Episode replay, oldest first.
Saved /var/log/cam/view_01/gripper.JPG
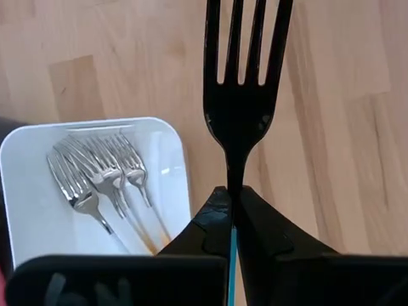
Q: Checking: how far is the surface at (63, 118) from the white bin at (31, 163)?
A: 2.7 inches.
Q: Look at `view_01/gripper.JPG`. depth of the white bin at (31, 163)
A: 8.9 inches.
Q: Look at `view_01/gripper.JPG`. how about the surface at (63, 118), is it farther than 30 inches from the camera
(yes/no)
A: No.
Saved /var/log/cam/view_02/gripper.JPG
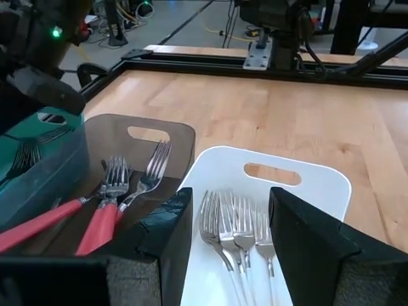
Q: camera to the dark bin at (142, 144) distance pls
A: 13.8 inches.
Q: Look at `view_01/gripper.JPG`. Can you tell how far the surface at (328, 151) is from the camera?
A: 10.5 inches.
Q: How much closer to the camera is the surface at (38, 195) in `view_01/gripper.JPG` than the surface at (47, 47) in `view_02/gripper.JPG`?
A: 1.7 inches.
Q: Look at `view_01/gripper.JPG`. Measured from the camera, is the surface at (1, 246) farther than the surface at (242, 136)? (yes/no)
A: Yes.
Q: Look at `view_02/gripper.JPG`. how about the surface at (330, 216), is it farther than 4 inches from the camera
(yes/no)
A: No.
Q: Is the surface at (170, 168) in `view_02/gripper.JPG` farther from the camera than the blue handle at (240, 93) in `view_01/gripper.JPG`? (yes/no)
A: Yes.
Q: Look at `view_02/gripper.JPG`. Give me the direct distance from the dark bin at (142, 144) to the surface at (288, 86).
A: 13.8 inches.
